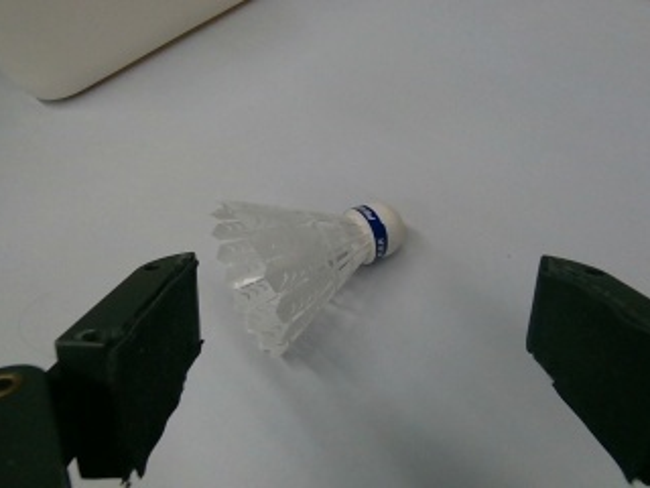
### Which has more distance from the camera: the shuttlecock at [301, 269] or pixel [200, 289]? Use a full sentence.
In terms of distance to the camera, between pixel [200, 289] and the shuttlecock at [301, 269] the larger belongs to pixel [200, 289].

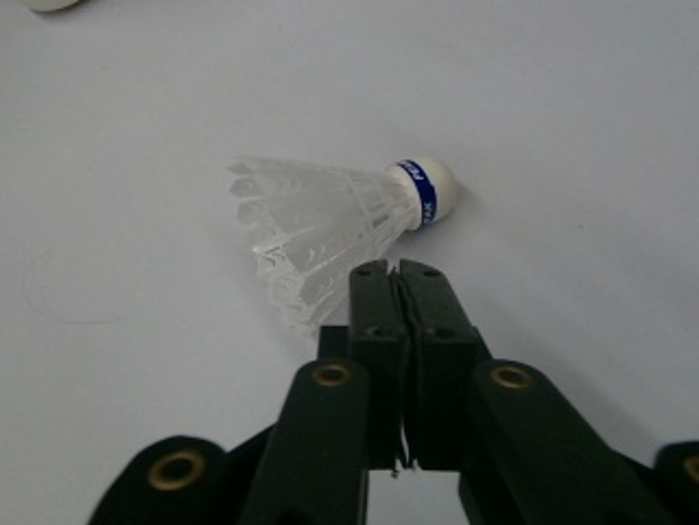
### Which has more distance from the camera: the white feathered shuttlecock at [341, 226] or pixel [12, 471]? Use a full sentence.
In terms of distance to the camera, between pixel [12, 471] and the white feathered shuttlecock at [341, 226] the larger belongs to pixel [12, 471].

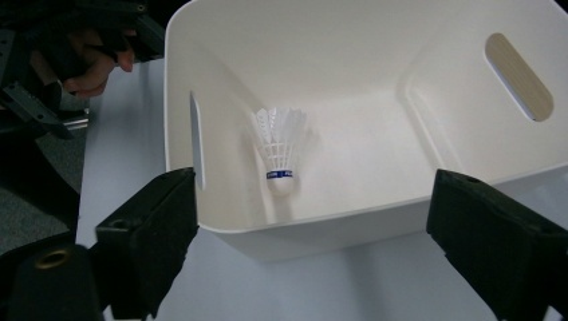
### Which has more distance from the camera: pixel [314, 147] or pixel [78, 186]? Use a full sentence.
In terms of distance to the camera, between pixel [78, 186] and pixel [314, 147] the larger belongs to pixel [78, 186].

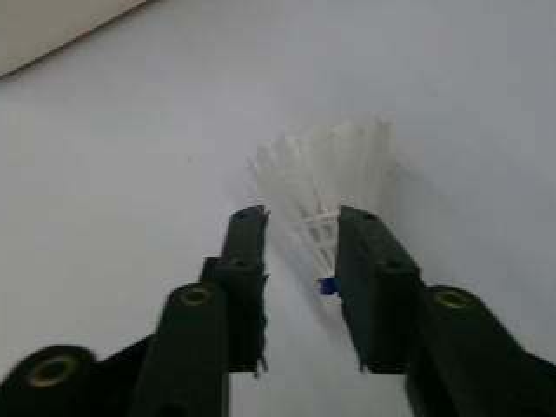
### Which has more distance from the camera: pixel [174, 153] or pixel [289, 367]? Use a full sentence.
In terms of distance to the camera, between pixel [289, 367] and pixel [174, 153] the larger belongs to pixel [174, 153].

